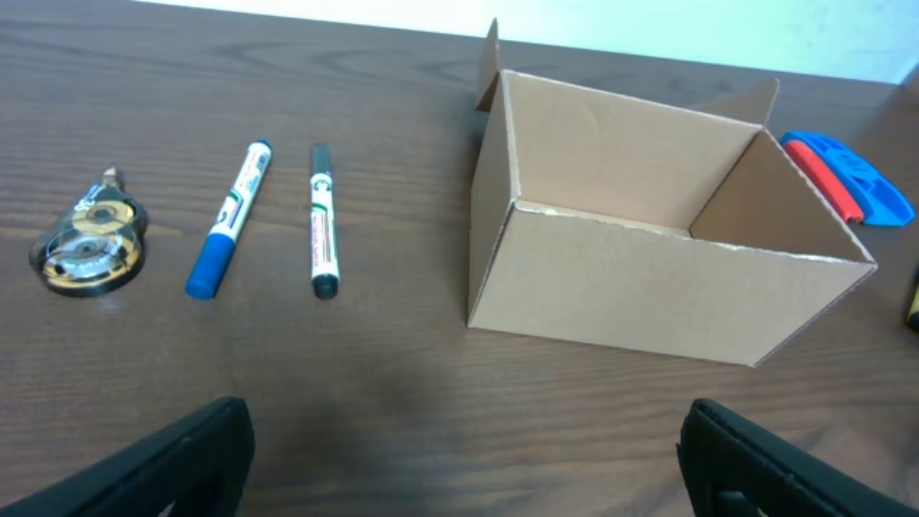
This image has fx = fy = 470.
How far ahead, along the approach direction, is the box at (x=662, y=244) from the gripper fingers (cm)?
13.1cm.
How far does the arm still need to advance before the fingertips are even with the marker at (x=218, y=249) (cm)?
16.9cm.
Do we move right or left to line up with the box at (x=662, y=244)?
Right.
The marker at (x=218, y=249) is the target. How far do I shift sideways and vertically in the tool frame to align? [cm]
Left: 13.9cm, then down: 3.9cm.
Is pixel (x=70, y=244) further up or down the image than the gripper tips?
Up.
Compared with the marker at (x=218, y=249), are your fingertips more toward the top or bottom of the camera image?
Bottom.
